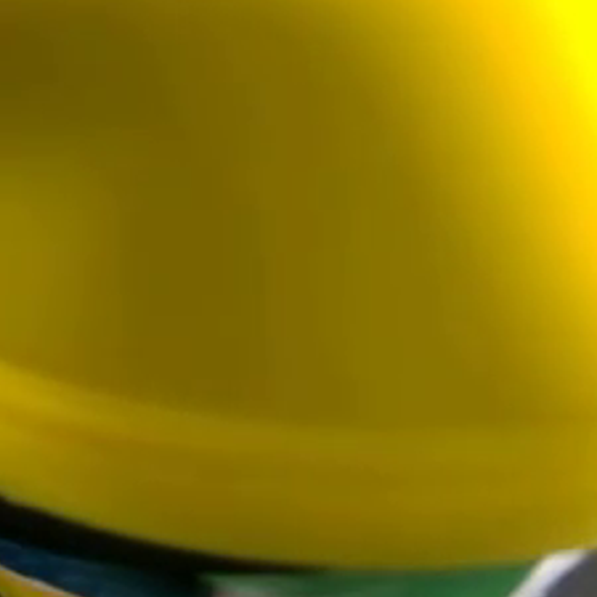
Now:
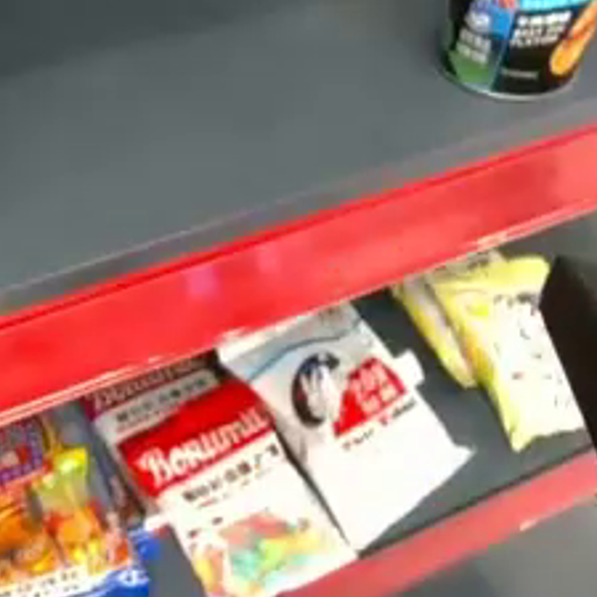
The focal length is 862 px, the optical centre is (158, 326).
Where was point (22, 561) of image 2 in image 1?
out of view
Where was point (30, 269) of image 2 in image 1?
out of view
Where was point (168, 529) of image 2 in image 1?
out of view
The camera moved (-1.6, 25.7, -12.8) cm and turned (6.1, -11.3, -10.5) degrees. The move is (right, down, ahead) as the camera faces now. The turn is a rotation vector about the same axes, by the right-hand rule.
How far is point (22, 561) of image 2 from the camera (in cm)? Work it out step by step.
Match in image 1: out of view, so can't triangulate
Depth by eye ≈ 64.5 cm
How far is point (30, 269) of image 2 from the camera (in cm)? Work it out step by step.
Match in image 1: out of view, so can't triangulate
Depth by eye ≈ 31.9 cm
